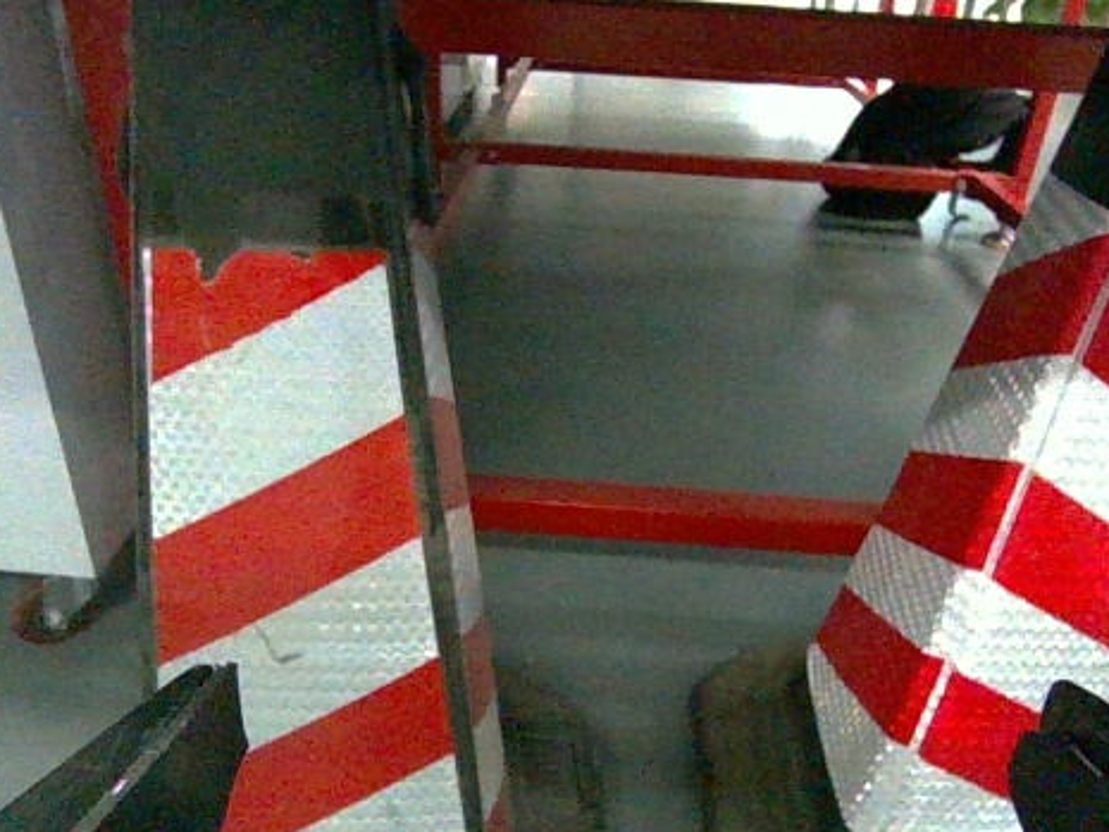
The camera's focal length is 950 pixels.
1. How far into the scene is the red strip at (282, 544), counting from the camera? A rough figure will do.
About 43 centimetres
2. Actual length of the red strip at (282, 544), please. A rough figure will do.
About 14 centimetres
